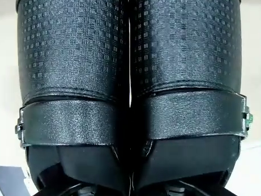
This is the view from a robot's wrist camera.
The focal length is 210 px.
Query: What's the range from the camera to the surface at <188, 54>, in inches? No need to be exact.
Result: Approx. 4 inches
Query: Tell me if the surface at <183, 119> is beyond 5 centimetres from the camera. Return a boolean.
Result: True
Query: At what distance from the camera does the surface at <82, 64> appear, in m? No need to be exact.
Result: Approx. 0.09 metres
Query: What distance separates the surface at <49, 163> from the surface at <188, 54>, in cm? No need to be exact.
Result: Approx. 9 centimetres
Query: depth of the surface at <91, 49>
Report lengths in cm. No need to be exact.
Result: Approx. 10 centimetres
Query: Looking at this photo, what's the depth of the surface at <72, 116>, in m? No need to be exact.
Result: Approx. 0.09 metres
